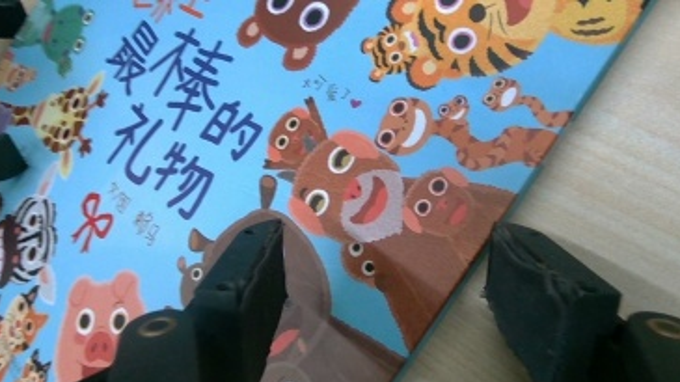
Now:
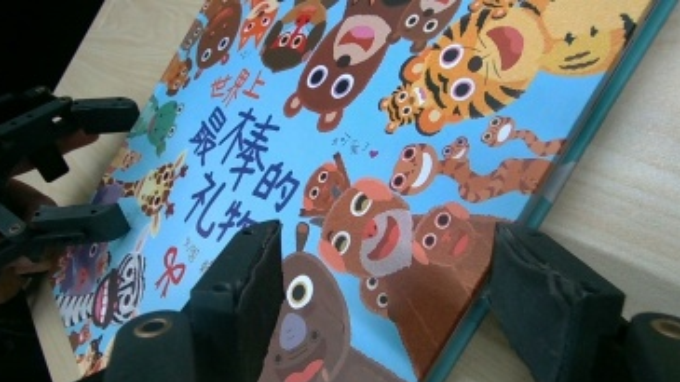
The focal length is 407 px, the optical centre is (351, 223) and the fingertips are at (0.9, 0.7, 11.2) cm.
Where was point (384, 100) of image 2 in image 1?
[368, 42]
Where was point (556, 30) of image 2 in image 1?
out of view
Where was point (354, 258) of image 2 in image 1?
[334, 220]
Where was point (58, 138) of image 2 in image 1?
out of view
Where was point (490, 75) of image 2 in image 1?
[495, 29]
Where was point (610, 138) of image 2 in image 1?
[608, 100]
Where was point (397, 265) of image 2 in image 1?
[386, 231]
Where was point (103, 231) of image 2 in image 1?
out of view
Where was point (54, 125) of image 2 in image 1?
out of view
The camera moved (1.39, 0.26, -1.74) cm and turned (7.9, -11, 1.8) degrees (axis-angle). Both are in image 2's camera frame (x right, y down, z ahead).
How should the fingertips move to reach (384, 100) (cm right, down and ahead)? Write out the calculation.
Same point in image 1: (368, 42)
Lens distortion: small
Corrected for the turn = (368, 42) rotated by (-7.9, 11, -1.8) degrees = (440, 101)
Parallax in x = 440 − 384 = 56 px
Pixels from centre = 440 − 351 = 89 px
Depth = (focal length × move right − pixels from centre × move ahead) ÷ parallax = (407 × 1.39 − 89 × (-1.74)) ÷ 56 = (565.73 − (-154.86)) ÷ 56 = 720.59 ÷ 56 = 12.9 cm
Right of the camera = (x − centre x) × depth ÷ focal length = (384 − 351) × 12.9 ÷ 407 = 1.0 cm
Down from the camera = (y − centre y) × depth ÷ focal length = (100 − 223) × 12.9 ÷ 407 = -3.9 cm
From the fingertips = (right, down, depth) − fingertips = (1.0, -3.9, 12.9) − (0.9, 0.7, 11.2) = (0.1, -4.6, 1.7) cm
Would closing now pinch that exact spot? no
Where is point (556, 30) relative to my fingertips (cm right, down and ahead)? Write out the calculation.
Same point in image 1: out of view, so can't triangulate
Depth by eye ≈ 10.9 cm
Right of the camera = (x − centre x) × depth ÷ focal length = (556 − 351) × 10.9 ÷ 407 = 5.5 cm
Down from the camera = (y − centre y) × depth ÷ focal length = (30 − 223) × 10.9 ÷ 407 = -5.2 cm
From the fingertips = (right, down, depth) − fingertips = (5.5, -5.2, 10.9) − (0.9, 0.7, 11.2) = (4.6, -5.9, -0.3) cm
Would closing now pinch that exact spot? no
